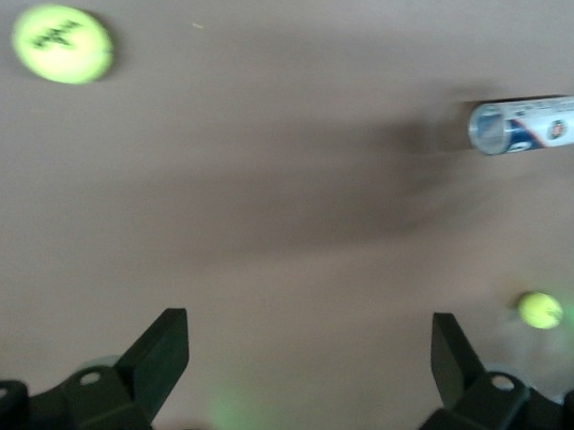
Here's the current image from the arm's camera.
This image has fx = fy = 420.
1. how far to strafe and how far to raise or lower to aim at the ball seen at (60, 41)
226 mm to the left, 163 mm up
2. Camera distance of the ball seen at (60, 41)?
~351 mm
